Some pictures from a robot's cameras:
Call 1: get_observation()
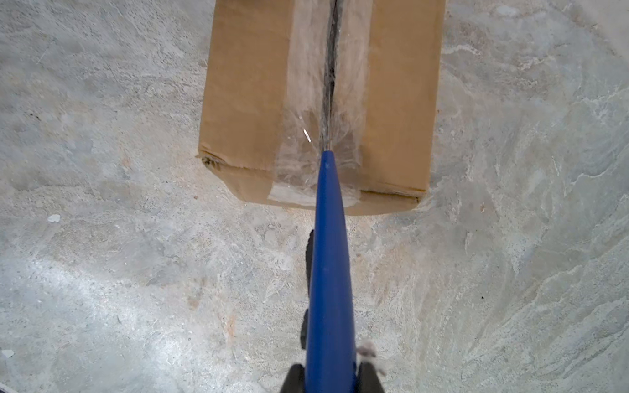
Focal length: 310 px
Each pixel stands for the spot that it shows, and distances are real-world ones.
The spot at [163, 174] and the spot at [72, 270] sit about 109 millimetres from each other.
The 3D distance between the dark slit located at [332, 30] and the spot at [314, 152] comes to 64 millimetres.
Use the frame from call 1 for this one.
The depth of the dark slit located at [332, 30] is 171 millimetres.
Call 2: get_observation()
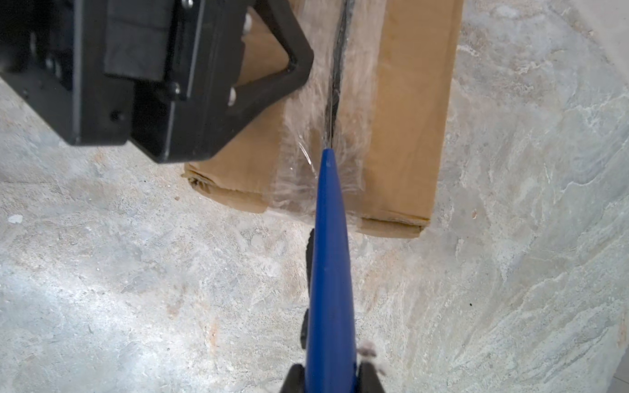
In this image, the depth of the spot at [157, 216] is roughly 277 millimetres.
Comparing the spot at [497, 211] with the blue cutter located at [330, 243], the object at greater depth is the spot at [497, 211].
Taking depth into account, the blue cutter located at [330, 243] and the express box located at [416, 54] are 121 millimetres apart.
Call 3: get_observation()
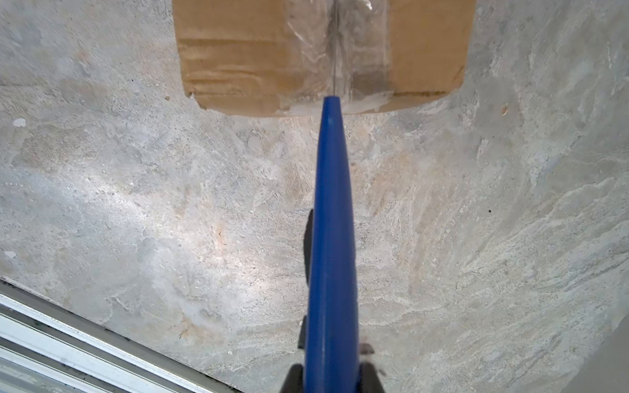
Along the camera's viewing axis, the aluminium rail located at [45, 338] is 300 millimetres out.
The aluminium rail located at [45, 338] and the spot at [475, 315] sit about 464 millimetres from each other.
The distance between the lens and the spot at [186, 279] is 309 millimetres.
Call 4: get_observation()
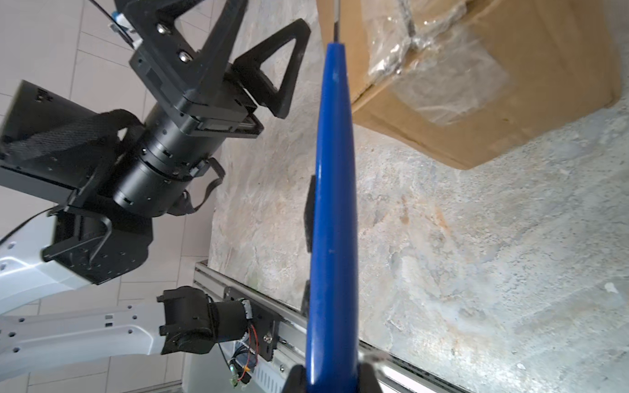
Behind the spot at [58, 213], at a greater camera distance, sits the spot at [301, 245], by 178 millimetres.
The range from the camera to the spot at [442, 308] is 284 millimetres.
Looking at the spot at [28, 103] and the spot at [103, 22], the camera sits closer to the spot at [28, 103].
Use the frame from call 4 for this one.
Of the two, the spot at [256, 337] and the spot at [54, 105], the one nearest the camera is the spot at [54, 105].
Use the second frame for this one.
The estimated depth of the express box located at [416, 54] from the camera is 165 millimetres.
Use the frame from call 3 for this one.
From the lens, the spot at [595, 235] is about 368 millimetres away.
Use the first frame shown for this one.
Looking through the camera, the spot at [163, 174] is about 298 millimetres away.
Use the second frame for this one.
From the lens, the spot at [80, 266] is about 262 millimetres away.
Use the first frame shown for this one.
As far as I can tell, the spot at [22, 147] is 276 millimetres from the camera.
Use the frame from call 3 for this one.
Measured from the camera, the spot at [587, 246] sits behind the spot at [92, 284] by 72 millimetres.
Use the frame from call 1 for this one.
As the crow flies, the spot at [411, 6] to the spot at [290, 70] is 83 millimetres.
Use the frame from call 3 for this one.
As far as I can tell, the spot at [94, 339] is 307 millimetres from the camera.
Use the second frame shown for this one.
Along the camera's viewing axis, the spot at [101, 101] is 79 millimetres out.
